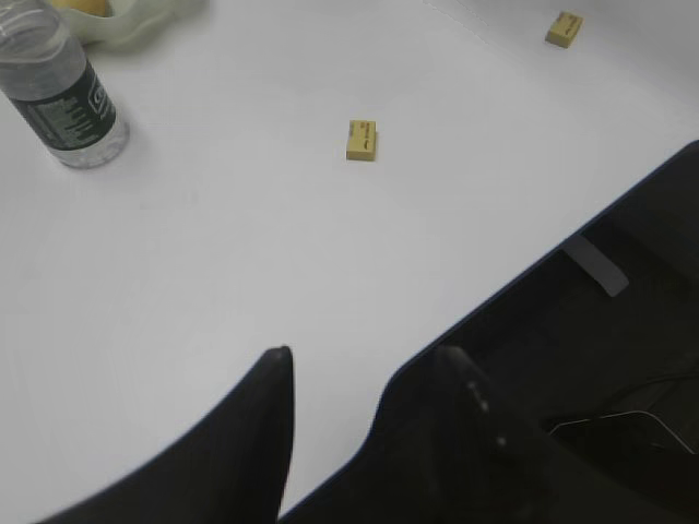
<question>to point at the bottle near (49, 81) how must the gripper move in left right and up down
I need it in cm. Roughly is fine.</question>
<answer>20cm to the left, then 4cm up</answer>
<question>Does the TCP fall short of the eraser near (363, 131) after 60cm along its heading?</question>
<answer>nope</answer>
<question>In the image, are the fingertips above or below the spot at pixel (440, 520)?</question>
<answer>above</answer>
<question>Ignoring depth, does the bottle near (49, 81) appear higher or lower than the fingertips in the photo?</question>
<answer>higher</answer>
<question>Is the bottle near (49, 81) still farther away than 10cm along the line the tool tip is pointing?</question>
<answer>yep</answer>
